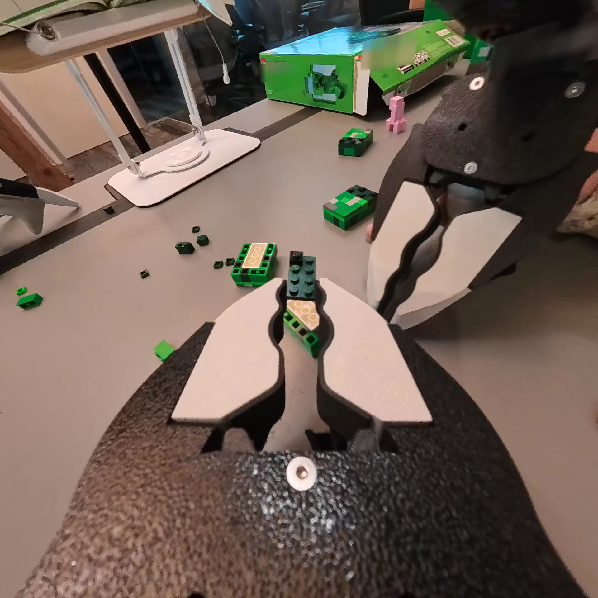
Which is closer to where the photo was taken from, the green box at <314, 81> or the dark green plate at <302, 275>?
Of the green box at <314, 81> and the dark green plate at <302, 275>, the camera is closer to the dark green plate.
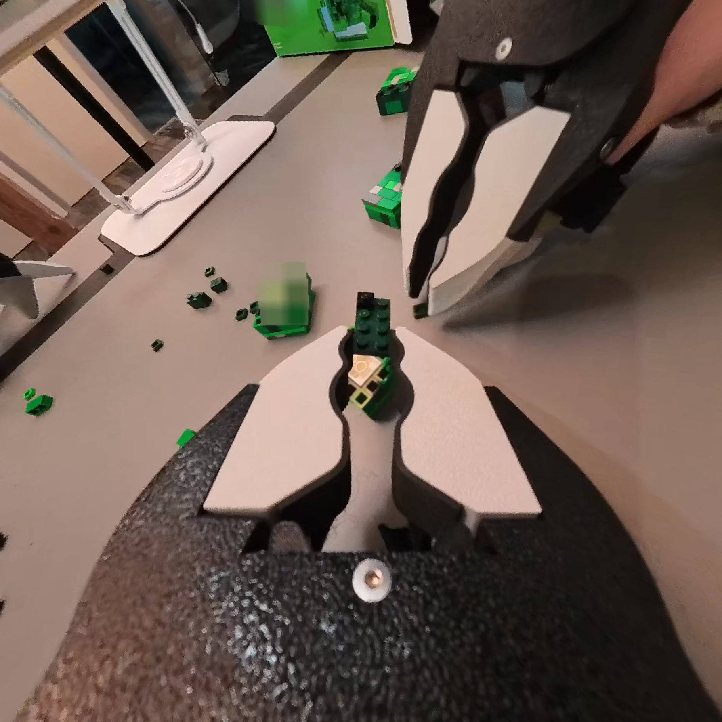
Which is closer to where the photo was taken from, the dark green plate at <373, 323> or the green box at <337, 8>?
Of the dark green plate at <373, 323> and the green box at <337, 8>, the camera is closer to the dark green plate.
